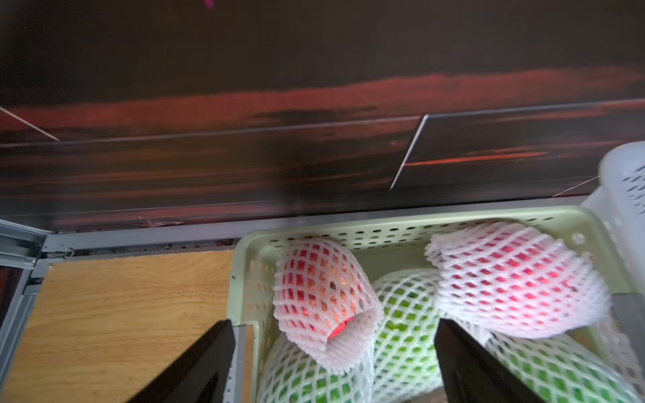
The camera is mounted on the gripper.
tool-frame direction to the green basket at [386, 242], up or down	Down.
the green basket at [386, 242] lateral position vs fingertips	Right 5.5cm.
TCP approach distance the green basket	12.1cm.
